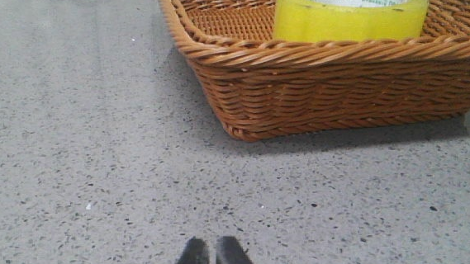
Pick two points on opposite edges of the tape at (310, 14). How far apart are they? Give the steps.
Real size ≈ 10.3 cm
Edges: (275, 15), (424, 15)
Apparent size = 424 - 275 = 149 px
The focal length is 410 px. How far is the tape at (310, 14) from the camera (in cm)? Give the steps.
Depth = focal length × real size / apparent size = 410 × 10.3 / 149 = 28.3 cm
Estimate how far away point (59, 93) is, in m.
0.315
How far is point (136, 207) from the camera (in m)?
0.205
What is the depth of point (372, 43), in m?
0.205
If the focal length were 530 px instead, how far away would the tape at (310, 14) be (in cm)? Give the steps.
Depth = focal length × real size / apparent size = 530 × 10.3 / 149 = 36.6 cm
